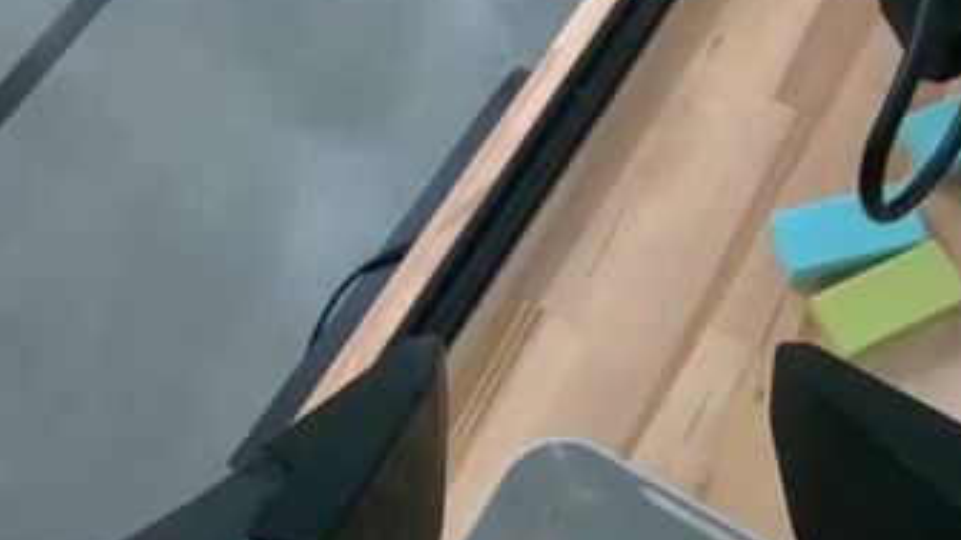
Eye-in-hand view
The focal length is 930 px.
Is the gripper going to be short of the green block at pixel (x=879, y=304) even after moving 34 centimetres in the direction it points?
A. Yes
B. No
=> B
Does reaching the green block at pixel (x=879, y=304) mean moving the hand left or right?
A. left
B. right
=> B
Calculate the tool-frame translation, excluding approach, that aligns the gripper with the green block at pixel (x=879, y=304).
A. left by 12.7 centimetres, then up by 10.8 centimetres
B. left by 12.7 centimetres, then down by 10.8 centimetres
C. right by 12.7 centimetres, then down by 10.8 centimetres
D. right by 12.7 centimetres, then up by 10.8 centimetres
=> C
